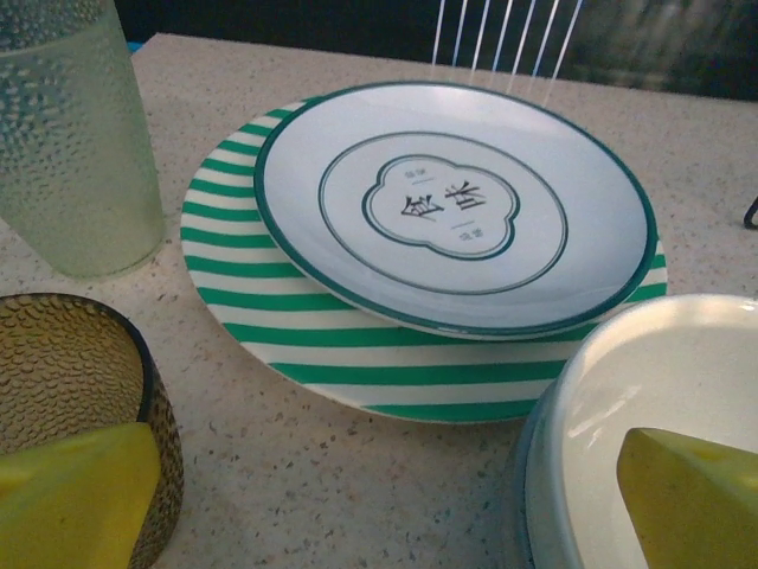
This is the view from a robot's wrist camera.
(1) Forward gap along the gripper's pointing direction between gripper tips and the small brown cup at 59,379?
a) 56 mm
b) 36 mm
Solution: b)
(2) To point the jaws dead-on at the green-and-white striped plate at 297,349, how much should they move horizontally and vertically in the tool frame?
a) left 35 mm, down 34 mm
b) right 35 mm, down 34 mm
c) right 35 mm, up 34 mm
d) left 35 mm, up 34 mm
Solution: a)
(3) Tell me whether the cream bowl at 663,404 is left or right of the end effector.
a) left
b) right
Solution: b)
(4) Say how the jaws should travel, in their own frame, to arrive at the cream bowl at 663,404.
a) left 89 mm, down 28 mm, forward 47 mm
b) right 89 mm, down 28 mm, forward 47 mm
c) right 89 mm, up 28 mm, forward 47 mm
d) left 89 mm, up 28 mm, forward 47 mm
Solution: b)
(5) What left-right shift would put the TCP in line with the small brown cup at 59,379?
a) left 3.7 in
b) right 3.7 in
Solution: a)
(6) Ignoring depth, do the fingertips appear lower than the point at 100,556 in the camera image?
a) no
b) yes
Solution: a)
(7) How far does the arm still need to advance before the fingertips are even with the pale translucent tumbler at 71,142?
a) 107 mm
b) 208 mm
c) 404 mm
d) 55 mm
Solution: a)
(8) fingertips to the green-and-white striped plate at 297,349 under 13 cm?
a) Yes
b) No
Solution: a)
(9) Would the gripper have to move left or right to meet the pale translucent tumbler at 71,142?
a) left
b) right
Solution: a)
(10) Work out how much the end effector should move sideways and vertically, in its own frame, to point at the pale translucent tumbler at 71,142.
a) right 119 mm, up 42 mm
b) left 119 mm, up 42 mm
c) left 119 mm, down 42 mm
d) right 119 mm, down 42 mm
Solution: b)
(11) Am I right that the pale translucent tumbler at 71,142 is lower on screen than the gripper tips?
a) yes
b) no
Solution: b)
